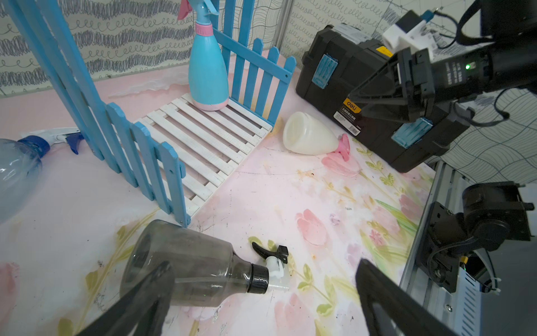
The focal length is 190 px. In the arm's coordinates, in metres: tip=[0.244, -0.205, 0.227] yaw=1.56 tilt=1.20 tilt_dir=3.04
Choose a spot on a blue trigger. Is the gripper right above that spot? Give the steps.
Blue trigger: at (73, 139)
Spot straight below the gripper: (232, 313)
Error right in the image ~ -0.289 m
Error up in the image ~ 0.211 m
Image right, in the arm's axes = (cos(yaw), sin(yaw)) = (cos(1.56), sin(1.56)) = (0.011, 1.000)
Image up, in the arm's axes = (-sin(yaw), cos(yaw)) = (-1.000, 0.011)
Move = error right * image right + error up * image up = -0.289 * (0.011, 1.000) + 0.211 * (-1.000, 0.011) = (-0.214, -0.287) m
New position = tip + move = (0.244, -0.205) + (-0.214, -0.287) = (0.030, -0.492) m
Length of the move = sqrt((-0.214)**2 + (-0.287)**2) = 0.358 m
Lined up (within 0.02 m)? 0.358 >= 0.02, so no
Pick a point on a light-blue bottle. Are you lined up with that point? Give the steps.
Light-blue bottle: at (207, 74)
Spot straight below the gripper: (232, 313)
Error right in the image ~ -0.094 m
Error up in the image ~ 0.337 m
Image right, in the arm's axes = (cos(yaw), sin(yaw)) = (cos(1.56), sin(1.56)) = (0.011, 1.000)
Image up, in the arm's axes = (-sin(yaw), cos(yaw)) = (-1.000, 0.011)
Move = error right * image right + error up * image up = -0.094 * (0.011, 1.000) + 0.337 * (-1.000, 0.011) = (-0.338, -0.090) m
New position = tip + move = (0.244, -0.205) + (-0.338, -0.090) = (-0.094, -0.295) m
Length of the move = sqrt((-0.338)**2 + (-0.090)**2) = 0.350 m
Lined up (within 0.02 m)? 0.350 >= 0.02, so no
